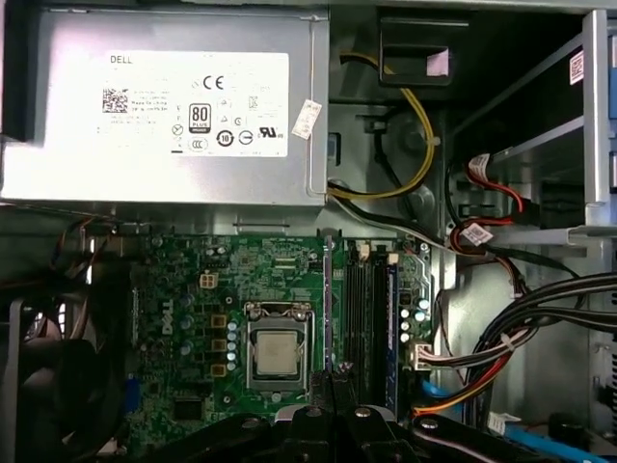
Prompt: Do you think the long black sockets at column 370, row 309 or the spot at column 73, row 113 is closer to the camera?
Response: The spot at column 73, row 113, I think.

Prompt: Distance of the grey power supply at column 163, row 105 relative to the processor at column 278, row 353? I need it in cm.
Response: My estimate is 19.6cm.

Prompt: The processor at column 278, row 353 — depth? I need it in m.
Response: Somewhere near 0.286m.

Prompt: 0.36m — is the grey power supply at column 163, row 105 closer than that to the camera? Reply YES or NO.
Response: YES

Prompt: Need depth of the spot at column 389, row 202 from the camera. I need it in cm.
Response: It's roughly 30.8cm from the lens.

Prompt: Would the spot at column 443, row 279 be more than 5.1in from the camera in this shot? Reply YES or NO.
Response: YES

